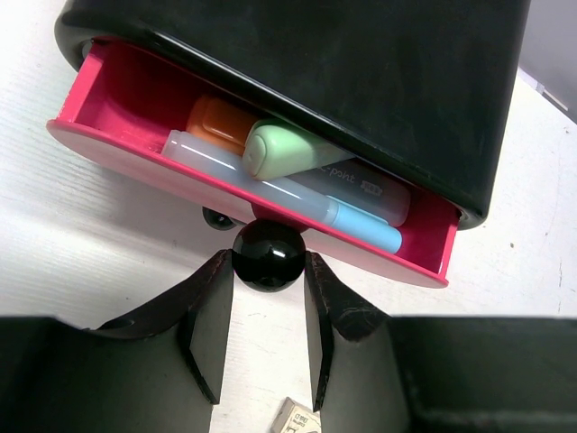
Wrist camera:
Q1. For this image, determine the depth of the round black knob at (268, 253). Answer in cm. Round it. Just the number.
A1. 14

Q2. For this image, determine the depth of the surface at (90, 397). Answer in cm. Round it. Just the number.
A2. 5

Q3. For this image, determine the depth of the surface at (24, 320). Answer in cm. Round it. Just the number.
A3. 4

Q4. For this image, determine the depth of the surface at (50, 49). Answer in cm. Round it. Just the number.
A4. 25

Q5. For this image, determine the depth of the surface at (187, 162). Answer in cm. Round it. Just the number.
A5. 14

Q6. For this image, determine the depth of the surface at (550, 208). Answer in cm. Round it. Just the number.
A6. 48

